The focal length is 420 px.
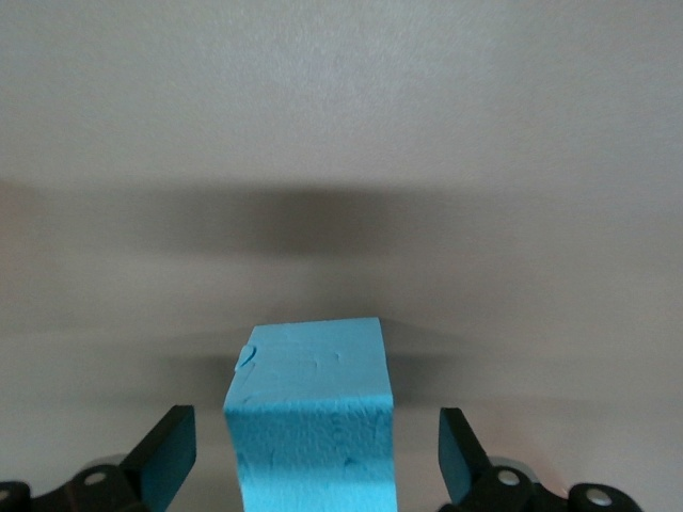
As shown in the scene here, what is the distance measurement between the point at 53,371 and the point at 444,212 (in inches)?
7.92

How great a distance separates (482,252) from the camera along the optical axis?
18.8 centimetres

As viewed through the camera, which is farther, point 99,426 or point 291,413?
point 99,426

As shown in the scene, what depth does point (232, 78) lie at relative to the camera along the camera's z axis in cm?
16.2

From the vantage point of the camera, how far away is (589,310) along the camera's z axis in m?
0.199

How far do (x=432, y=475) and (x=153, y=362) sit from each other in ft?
0.526

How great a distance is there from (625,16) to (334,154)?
12.5 centimetres

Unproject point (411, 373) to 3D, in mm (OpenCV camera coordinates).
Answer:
(33, 57, 207)

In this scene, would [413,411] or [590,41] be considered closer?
[590,41]

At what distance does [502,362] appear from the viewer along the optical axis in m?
0.206

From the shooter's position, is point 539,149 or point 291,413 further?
point 539,149

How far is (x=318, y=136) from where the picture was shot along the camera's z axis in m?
0.170

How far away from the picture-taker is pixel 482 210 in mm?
182

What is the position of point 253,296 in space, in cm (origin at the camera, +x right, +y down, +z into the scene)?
(-4.2, 1.6, 19.1)

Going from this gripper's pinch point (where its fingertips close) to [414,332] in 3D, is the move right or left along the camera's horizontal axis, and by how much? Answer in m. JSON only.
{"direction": "right", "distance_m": 0.044}

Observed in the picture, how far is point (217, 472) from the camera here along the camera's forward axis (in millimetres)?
222

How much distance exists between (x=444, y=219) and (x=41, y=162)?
0.172m

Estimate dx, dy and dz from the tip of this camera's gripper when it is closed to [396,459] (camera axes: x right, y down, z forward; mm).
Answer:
(38, 46, 59)

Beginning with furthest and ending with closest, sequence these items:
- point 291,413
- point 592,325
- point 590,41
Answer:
1. point 592,325
2. point 590,41
3. point 291,413

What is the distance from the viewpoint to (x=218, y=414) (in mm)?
211

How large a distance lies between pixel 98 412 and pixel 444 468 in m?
0.173

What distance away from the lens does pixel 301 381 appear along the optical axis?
0.496ft

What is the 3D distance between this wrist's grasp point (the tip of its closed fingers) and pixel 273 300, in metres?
0.057

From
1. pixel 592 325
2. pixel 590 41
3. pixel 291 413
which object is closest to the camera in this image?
pixel 291 413

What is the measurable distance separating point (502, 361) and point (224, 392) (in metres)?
0.140

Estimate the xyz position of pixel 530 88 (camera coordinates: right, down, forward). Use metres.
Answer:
(0.076, -0.070, 0.167)

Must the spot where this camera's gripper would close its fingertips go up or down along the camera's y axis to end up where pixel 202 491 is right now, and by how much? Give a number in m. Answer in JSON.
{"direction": "down", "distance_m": 0.065}
